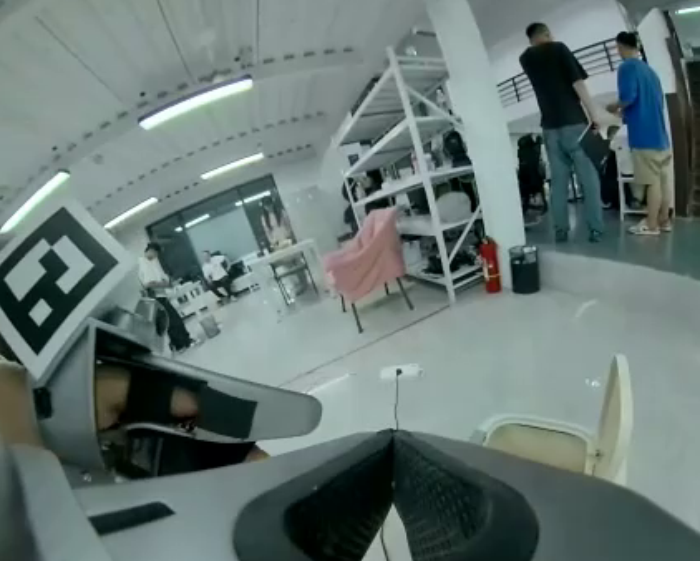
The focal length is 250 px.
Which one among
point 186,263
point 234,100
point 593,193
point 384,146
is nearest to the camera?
point 593,193

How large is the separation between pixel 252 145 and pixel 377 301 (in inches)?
154.50

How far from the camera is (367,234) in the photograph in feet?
7.66

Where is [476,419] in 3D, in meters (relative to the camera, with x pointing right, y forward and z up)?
(0.486, 0.809, -0.543)

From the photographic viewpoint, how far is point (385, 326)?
74.19 inches

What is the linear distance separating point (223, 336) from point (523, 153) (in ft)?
15.29

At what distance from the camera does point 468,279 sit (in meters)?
1.92

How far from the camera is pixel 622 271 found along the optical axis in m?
0.94

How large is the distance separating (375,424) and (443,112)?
6.773 ft

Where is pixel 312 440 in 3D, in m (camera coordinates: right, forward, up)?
(-0.196, 1.029, -0.725)

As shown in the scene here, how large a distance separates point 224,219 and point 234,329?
272.9 centimetres

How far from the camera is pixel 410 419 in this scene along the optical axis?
0.95 meters

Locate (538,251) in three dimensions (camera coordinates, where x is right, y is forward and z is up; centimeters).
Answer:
(136.8, 153.9, 25.3)

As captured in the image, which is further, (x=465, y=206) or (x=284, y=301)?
(x=284, y=301)

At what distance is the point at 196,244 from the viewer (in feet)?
16.35

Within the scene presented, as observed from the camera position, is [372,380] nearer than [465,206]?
Yes

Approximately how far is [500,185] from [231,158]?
4.61 meters

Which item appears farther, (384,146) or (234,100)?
(234,100)

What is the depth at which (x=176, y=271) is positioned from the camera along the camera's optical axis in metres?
4.97

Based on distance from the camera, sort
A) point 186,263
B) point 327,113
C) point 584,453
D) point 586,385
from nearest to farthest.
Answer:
point 584,453, point 586,385, point 327,113, point 186,263

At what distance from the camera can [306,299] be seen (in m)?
3.39

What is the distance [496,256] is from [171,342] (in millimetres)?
3892

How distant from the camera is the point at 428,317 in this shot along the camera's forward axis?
176.6cm
